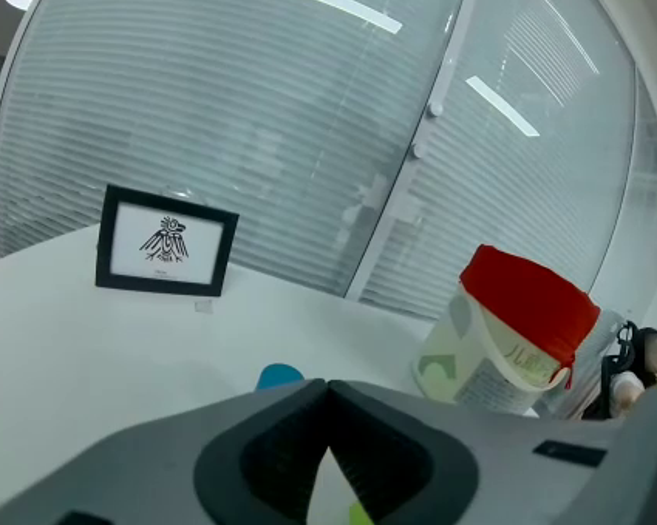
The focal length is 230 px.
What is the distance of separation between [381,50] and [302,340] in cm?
53.4

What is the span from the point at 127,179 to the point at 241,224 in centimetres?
25.3

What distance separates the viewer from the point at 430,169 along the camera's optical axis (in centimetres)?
44.5

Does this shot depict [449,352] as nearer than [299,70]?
Yes

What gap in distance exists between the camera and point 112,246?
0.189m

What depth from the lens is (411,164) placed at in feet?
1.378

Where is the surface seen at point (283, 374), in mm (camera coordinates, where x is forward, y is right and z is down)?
(131, -27, 68)

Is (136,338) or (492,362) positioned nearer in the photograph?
(136,338)

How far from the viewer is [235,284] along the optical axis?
0.329m

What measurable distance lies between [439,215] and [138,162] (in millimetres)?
628

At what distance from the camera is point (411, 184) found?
450mm

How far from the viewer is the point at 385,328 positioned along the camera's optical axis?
395 millimetres

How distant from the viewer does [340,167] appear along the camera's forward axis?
16.65 inches

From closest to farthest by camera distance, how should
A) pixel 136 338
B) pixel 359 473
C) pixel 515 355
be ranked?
1. pixel 359 473
2. pixel 136 338
3. pixel 515 355

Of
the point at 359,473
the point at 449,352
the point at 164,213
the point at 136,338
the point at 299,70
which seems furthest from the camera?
the point at 299,70

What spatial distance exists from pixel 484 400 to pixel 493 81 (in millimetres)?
645

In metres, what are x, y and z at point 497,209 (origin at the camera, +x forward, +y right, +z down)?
(0.500, 0.418, -0.133)

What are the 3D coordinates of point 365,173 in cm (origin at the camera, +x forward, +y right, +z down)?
(43.3, 7.2, -17.3)

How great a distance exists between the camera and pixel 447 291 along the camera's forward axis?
55.1cm

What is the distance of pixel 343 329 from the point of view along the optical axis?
0.334 meters

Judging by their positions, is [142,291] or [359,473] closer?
[359,473]

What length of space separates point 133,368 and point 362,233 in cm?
42.3

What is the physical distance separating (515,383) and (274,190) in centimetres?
45.4
